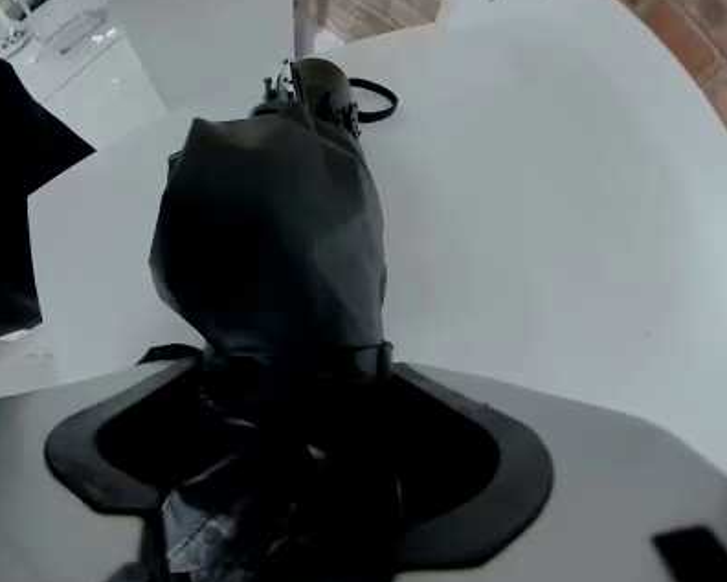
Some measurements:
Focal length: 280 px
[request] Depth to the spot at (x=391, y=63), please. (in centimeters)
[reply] About 16.4 cm.
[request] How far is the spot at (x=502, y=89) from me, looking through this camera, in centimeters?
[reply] About 18.4 cm.
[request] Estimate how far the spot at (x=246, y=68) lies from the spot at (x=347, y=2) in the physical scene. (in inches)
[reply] About 14.8 in.
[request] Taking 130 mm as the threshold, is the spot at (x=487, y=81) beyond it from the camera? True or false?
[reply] True.
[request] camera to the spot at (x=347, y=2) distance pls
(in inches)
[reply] About 20.2 in.
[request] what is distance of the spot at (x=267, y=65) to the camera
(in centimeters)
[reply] About 66.9 cm.
